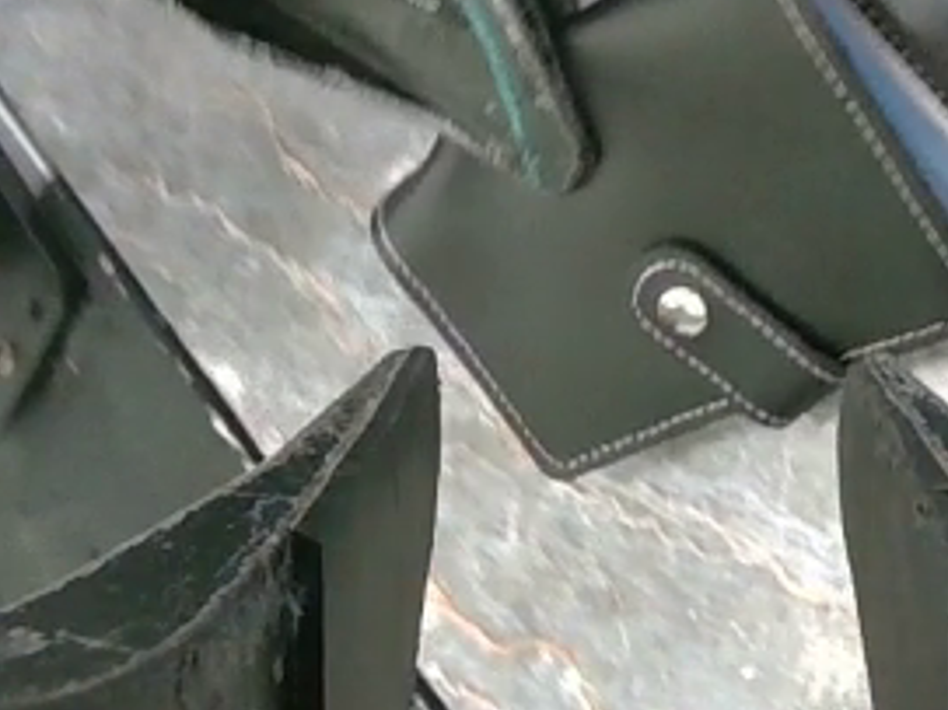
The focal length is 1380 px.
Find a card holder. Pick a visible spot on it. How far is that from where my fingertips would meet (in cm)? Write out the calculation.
Where the fingertips would meet: at (635, 384), depth ~ 14.9 cm
Card holder: at (788, 190), depth ~ 23.4 cm
Ahead = object depth - fingertip depth = 23.4 - 14.9 = 8.5 cm
Right of the fingertips ~ 2.5 cm
Down from the fingertips ~ -2.3 cm
Distance = sqrt(ahead**2 + right**2 + down**2) = sqrt(8.5**2 + 2.5**2 + (-2.3)**2) = 9.2 cm
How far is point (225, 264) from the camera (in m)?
0.383
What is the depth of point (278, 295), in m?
0.367
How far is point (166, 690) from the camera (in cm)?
6.5
